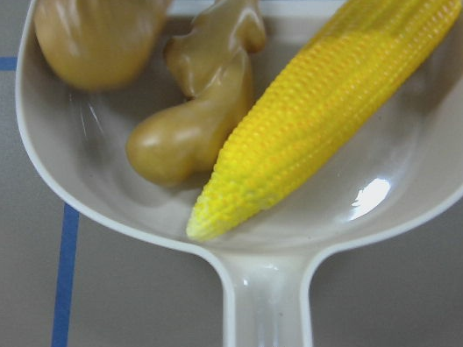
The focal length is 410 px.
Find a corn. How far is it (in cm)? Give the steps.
Position in the image: (378, 38)
Opposite edges: (279, 74), (347, 138)
Span in the image = √((347 - 279)² + (138 - 74)²) = 93 px
Actual span ≈ 4.5 cm
Distance from the camera = focal length · actual span / span in the image = 410 · 4.5 / 93 = 19.8 cm
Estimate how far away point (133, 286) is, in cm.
25.6
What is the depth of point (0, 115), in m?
0.28
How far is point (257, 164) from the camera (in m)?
0.18
